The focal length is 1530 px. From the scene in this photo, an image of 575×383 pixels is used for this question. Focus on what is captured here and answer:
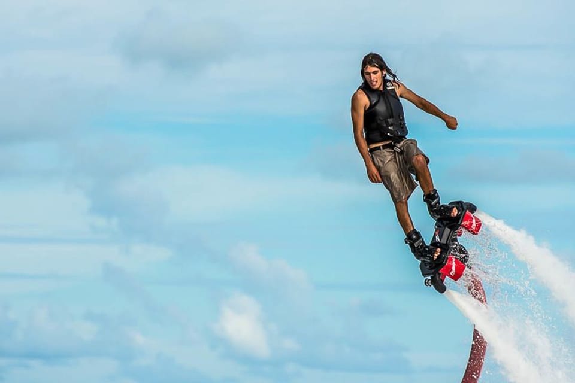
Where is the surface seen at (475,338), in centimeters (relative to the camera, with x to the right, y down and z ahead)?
(518, 405, 4209)

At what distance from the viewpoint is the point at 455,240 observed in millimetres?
40312

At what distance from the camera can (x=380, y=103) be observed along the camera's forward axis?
39219mm

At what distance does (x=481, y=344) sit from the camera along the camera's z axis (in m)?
42.1

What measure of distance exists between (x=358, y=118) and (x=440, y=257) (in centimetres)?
435

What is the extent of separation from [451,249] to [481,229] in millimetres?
981

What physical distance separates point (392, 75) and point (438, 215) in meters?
3.85

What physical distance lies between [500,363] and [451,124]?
6.74m

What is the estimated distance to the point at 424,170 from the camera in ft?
129

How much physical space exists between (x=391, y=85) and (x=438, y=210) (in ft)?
11.5

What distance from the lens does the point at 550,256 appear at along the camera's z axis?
41.4 m

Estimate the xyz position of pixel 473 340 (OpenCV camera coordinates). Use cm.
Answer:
(513, 411, 4216)

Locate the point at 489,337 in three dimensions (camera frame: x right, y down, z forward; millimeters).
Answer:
(5469, 3962, 41312)

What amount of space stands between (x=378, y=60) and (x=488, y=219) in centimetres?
526

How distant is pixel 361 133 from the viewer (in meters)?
39.0

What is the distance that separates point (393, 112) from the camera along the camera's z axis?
39.4m

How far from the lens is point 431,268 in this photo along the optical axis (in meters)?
40.0

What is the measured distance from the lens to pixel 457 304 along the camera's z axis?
40.9 m
